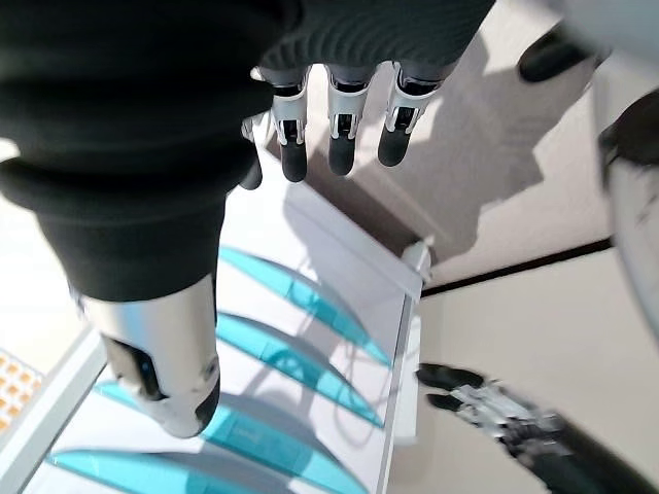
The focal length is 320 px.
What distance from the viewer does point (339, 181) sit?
35.48 inches

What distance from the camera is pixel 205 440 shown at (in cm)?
44.8

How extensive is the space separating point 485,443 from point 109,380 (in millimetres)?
743

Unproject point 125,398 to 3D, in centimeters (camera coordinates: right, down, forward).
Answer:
(-26.2, 19.6, 41.7)

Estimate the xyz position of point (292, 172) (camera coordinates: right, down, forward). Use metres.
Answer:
(-0.017, -0.042, 0.171)

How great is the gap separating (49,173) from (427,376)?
0.251 meters

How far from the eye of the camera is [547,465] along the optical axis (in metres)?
0.192

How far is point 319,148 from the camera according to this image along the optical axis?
0.845 m

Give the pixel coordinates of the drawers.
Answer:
(300,298)

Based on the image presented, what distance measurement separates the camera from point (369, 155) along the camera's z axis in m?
0.823

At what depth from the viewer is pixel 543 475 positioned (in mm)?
192

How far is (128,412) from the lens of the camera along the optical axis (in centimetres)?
41.3

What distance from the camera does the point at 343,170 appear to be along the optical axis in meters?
0.180

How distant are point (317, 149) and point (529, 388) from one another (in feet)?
2.496
